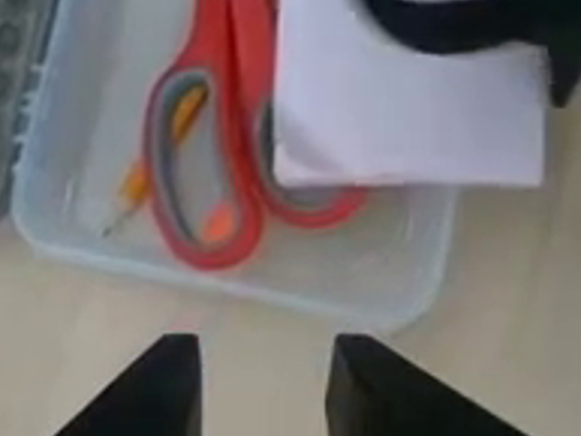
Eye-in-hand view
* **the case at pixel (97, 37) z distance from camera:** 342 mm
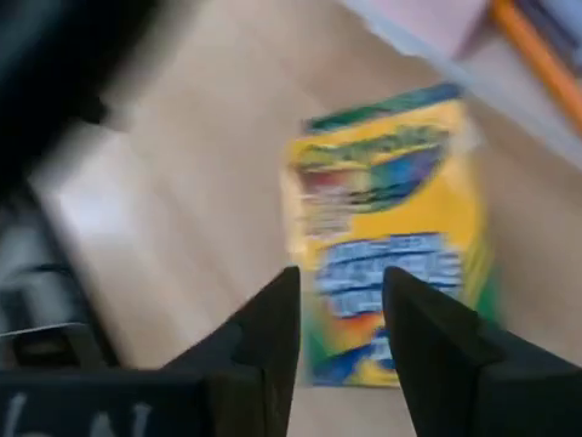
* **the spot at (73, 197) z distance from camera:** 296 mm
